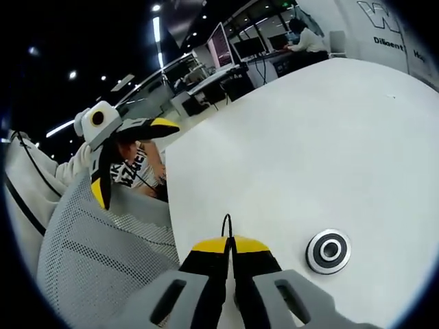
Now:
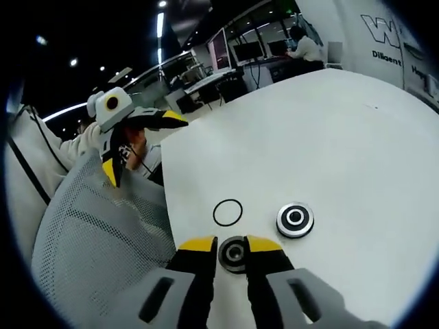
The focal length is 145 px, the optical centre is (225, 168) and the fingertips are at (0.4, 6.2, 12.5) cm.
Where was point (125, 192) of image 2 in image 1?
[122, 215]
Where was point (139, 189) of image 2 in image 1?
[139, 209]
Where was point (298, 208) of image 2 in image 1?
[335, 238]
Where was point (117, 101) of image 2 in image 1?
[103, 116]
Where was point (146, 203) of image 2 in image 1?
[147, 225]
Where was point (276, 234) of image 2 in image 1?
[303, 267]
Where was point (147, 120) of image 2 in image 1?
[137, 132]
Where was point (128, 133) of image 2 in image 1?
[120, 148]
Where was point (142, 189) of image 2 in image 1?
[142, 209]
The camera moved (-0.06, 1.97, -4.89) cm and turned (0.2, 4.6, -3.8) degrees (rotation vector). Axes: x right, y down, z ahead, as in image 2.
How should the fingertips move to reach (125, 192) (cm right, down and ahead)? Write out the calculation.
Same point in image 1: (122, 215)
Lens distortion: too large to triangulate
Estimated depth ≈ 21.5 cm
Right of the camera ≈ -18.2 cm
Down from the camera ≈ 4.3 cm
Offset = (right, down, depth) − fingertips = (-18.2, 4.3, 21.5) − (0.4, 6.2, 12.5) = (-18.6, -1.9, 9.0) cm
Is that point where the fingertips would close? no
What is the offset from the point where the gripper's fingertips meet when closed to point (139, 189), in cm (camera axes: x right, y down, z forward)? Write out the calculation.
Same point in image 1: (139, 209)
Lens distortion: too large to triangulate
Estimated depth ≈ 24.8 cm
Right of the camera ≈ -16.9 cm
Down from the camera ≈ 4.1 cm
Offset = (right, down, depth) − fingertips = (-16.9, 4.1, 24.8) − (0.4, 6.2, 12.5) = (-17.3, -2.1, 12.3) cm
Is that point where the fingertips would close? no
